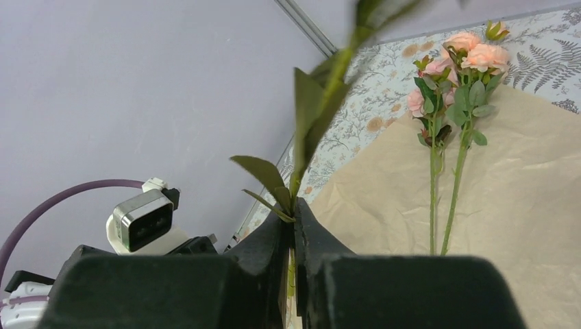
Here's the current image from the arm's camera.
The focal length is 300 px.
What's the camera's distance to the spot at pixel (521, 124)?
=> 43.3 cm
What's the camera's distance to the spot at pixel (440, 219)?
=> 44.7 cm
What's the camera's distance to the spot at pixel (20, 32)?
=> 55.3 cm
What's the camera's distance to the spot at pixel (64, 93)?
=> 60.5 cm
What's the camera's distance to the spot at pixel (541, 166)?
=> 39.0 cm
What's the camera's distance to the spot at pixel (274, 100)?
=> 88.9 cm
